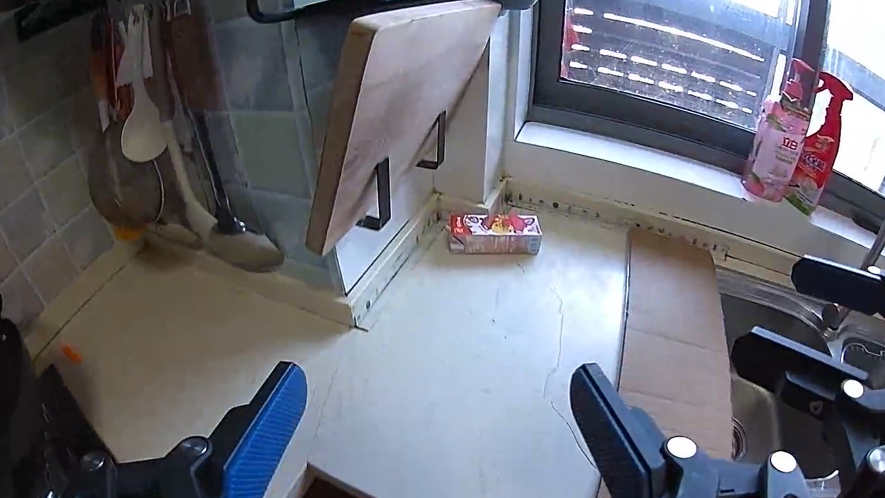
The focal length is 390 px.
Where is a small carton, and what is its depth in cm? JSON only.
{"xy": [495, 233], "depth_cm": 62.5}
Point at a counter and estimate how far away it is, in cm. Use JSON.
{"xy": [450, 366], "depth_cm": 47.7}
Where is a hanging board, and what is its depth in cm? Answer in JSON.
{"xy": [399, 110], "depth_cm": 34.4}
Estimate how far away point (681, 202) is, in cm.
62.9
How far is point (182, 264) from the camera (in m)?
0.618
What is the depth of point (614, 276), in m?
0.596
